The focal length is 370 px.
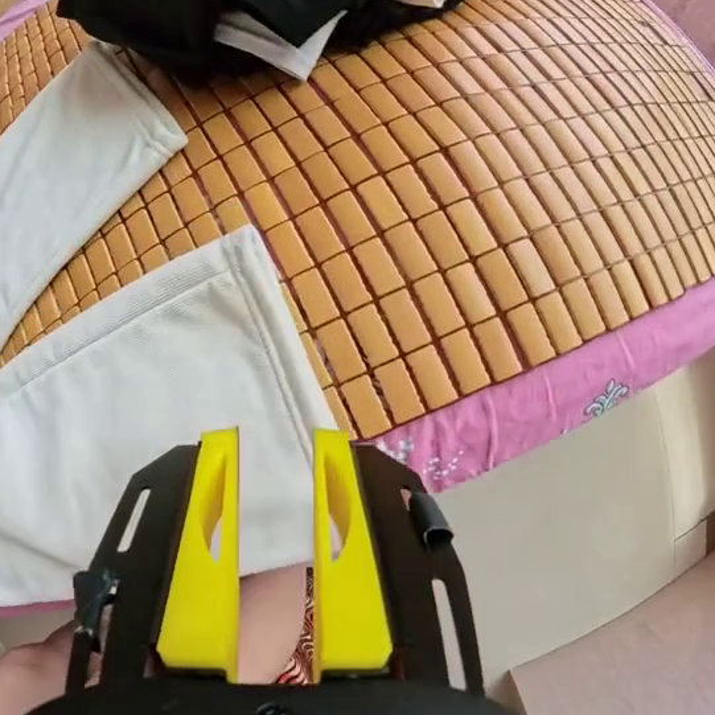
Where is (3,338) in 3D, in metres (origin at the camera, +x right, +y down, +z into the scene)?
(-0.341, -0.038, 0.257)

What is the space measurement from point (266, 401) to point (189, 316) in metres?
0.082

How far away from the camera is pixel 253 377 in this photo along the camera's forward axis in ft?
0.789

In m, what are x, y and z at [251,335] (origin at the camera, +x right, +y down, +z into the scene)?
(-0.070, -0.016, 0.242)

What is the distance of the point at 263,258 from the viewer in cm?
24.6

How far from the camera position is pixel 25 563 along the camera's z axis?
9.22 inches

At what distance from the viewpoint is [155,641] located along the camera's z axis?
4.5 centimetres

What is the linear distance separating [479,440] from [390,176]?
7.77 inches

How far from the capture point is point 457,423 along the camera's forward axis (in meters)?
0.251

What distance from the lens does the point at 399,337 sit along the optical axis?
251 mm

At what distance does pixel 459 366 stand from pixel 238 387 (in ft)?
0.488

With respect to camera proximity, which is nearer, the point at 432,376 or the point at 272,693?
the point at 272,693

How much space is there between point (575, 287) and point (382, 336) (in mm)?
145

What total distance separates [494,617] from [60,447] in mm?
992

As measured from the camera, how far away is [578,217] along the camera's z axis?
0.827ft

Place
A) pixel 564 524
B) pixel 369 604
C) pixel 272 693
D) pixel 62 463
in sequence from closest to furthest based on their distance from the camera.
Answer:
1. pixel 272 693
2. pixel 369 604
3. pixel 62 463
4. pixel 564 524

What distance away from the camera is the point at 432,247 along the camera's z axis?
0.835 ft

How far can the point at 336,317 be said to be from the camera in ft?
0.837

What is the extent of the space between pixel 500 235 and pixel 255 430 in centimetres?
21.7

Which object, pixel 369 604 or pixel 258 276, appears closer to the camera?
pixel 369 604

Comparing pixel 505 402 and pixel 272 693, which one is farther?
pixel 505 402

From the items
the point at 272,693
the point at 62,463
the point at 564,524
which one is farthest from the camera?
the point at 564,524

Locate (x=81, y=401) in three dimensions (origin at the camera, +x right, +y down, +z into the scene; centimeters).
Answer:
(-22.0, 2.7, 24.1)
